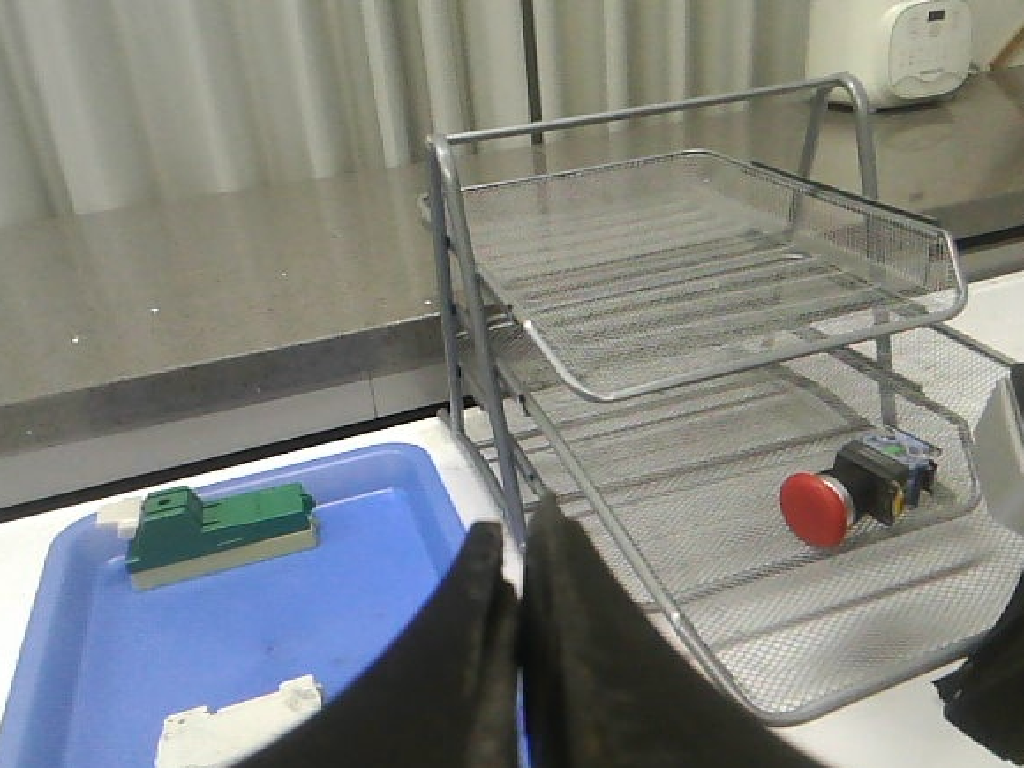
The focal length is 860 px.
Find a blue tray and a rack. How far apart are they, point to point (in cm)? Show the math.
Blue tray: at (117, 657), depth ≈ 52.0 cm
Rack: at (678, 325), depth ≈ 50.8 cm
Offset in the image plane ≈ 38.7 cm
Depth offset = 52.0 - 50.8 = 1.2 cm
Total distance = sqrt(offset in the image plane^2 + depth offset^2) = sqrt(38.7^2 + 1.2^2) = 38.7 cm
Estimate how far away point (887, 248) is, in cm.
54.0
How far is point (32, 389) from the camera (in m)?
0.656
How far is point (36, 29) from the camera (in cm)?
107.4
